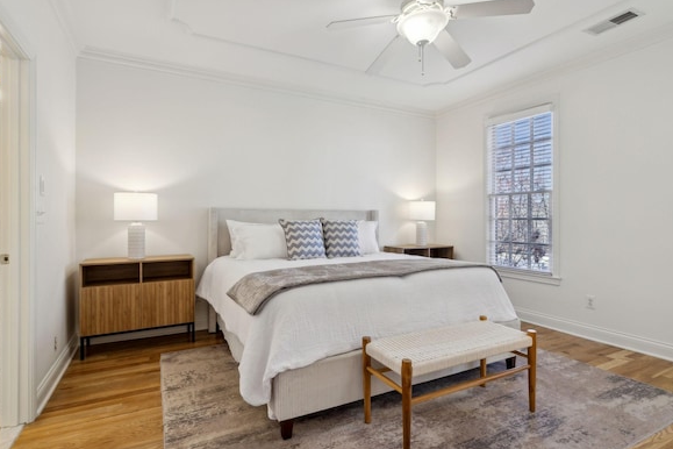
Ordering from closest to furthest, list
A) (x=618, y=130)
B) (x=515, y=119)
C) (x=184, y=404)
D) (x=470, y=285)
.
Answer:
(x=184, y=404), (x=470, y=285), (x=618, y=130), (x=515, y=119)

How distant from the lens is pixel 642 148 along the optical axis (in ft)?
10.1

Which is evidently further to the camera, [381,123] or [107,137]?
[381,123]

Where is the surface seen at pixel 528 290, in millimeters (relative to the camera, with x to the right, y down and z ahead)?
(2121, 724, 4021)

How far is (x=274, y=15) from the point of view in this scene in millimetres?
2653

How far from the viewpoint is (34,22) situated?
2.03 meters

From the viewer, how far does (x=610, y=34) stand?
9.84 feet

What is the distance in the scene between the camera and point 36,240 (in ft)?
6.72

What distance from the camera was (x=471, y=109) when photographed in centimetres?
465

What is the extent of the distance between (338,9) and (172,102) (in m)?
1.94

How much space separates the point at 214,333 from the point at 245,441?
1.91 meters

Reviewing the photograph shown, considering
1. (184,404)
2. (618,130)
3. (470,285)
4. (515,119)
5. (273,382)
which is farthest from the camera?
(515,119)

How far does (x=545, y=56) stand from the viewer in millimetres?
3409

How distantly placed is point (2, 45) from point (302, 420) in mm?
2537

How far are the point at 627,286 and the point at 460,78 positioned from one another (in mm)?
2570

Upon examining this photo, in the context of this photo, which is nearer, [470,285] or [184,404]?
[184,404]

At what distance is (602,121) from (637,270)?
4.47 ft

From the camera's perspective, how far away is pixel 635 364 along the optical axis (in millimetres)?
2865

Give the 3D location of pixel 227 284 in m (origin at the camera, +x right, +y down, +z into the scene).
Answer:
(-0.84, 0.46, 2.72)

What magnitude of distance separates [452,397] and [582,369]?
3.92ft

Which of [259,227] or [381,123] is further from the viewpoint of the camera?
[381,123]

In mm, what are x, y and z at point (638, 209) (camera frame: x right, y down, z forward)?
(2577, -128, 3107)

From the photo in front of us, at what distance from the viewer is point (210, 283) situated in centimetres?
326
